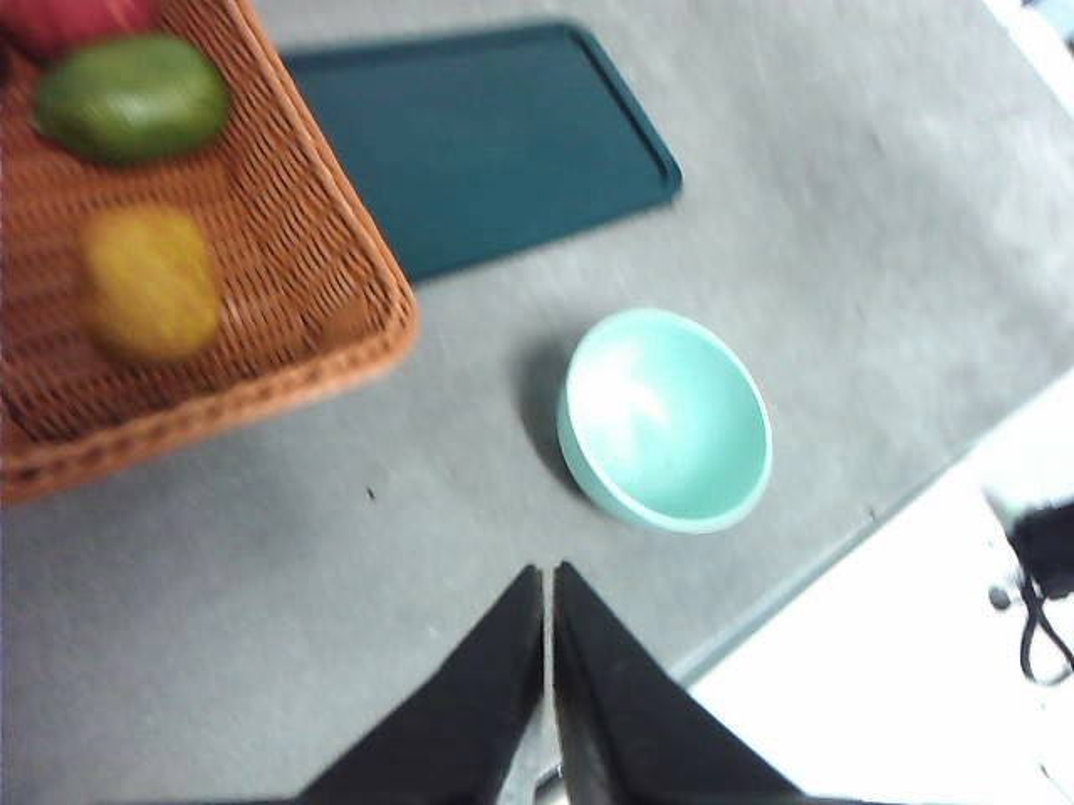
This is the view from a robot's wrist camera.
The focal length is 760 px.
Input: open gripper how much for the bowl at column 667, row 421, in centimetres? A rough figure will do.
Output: approximately 12 centimetres
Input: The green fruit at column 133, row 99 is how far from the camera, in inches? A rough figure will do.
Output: approximately 13 inches
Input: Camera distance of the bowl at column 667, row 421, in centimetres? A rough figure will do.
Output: approximately 46 centimetres
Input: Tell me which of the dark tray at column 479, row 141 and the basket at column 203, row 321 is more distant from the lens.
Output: the dark tray
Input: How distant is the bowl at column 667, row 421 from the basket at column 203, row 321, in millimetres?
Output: approximately 260 millimetres
